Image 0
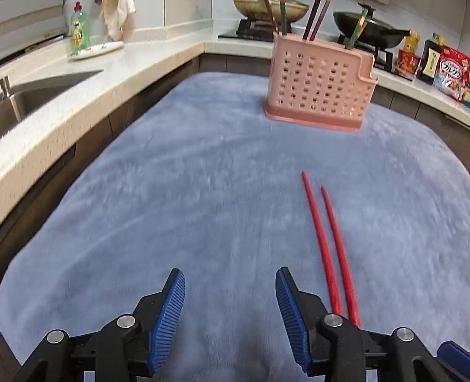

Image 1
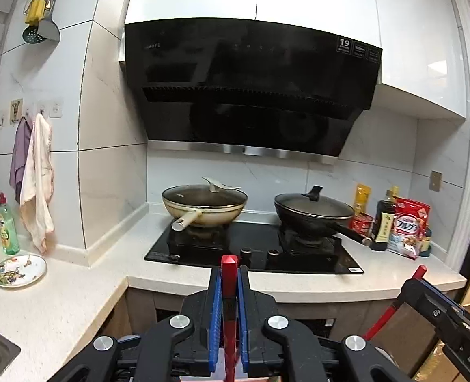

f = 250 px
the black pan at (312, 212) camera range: 82.6 centimeters
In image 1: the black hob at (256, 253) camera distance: 87.4 centimeters
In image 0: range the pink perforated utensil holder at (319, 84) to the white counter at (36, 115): 45.4 centimeters
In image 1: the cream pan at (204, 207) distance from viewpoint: 81.0 centimeters
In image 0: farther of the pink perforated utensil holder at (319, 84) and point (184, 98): point (184, 98)
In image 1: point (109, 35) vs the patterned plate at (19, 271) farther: point (109, 35)
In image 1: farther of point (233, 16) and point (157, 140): point (157, 140)
